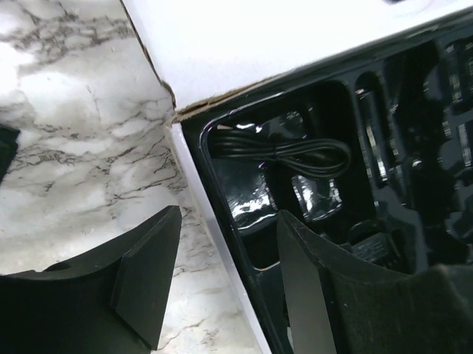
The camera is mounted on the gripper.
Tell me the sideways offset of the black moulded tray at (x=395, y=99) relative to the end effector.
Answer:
Right 4.5 inches.
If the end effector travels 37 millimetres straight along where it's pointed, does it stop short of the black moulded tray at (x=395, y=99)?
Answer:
Yes.
